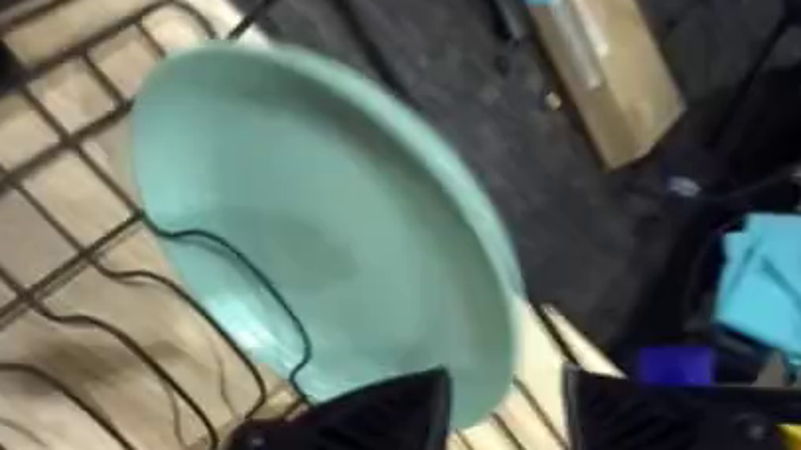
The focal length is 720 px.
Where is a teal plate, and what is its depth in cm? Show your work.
Position in the image: (289, 162)
Endpoints: (184, 53), (495, 402)
Apparent span = √((495 − 184)² + (402 − 53)²) = 467 px
Physical span ≈ 16.2 cm
Distance from the camera = focal length × physical span / apparent span = 720 × 16.2 / 467 = 25.0 cm
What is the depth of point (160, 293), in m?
0.324
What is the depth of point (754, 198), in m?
1.983
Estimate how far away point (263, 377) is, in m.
0.350
